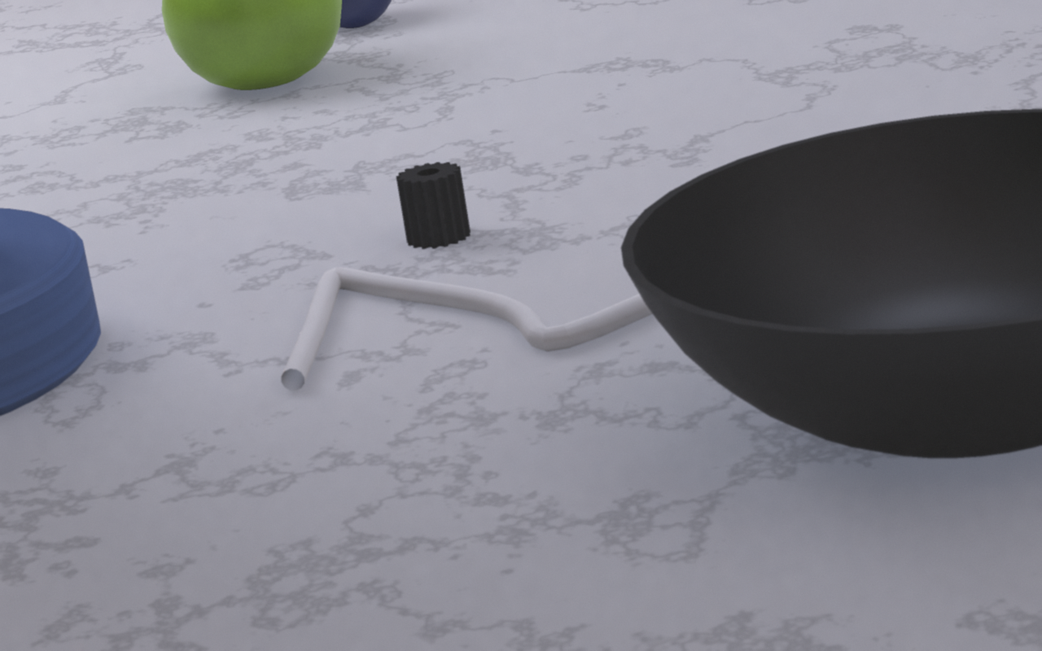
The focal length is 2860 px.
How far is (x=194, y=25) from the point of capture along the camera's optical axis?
3.693 ft

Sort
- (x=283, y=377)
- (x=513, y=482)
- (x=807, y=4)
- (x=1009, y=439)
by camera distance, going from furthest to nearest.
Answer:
(x=807, y=4) → (x=283, y=377) → (x=513, y=482) → (x=1009, y=439)

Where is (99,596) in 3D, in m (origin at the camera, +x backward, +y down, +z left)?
(-0.711, 0.067, 0.105)

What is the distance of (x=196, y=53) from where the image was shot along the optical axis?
113.3cm

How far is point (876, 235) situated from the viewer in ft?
2.64

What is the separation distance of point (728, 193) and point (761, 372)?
0.380 feet

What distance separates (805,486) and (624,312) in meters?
0.14

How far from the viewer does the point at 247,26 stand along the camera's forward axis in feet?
3.67

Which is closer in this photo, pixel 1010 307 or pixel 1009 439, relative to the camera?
pixel 1009 439

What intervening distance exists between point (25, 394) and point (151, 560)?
133mm

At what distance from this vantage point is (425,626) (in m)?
0.67

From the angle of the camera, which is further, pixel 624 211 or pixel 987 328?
pixel 624 211

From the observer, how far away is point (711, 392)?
78.0 cm

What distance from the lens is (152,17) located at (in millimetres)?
1309

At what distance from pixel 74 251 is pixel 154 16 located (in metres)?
0.45

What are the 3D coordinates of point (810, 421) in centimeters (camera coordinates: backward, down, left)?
(-69.9, 2.3, -7.1)

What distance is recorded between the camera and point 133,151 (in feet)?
3.60
